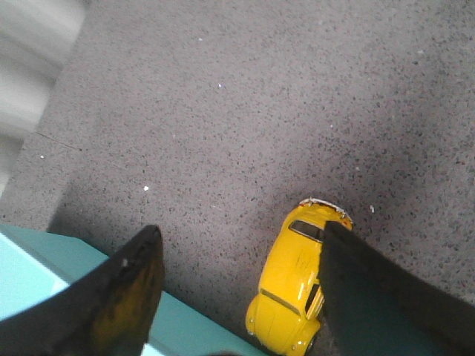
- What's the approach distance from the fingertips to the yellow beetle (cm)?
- The along-axis distance from the fingertips to the yellow beetle works out to 8.8 cm.
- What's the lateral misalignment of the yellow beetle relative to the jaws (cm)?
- Relative to the jaws, the side-to-side position of the yellow beetle is 3.1 cm right.
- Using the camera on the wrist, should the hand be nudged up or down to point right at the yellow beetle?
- In my own camera frame, to point at the yellow beetle I have to go down.
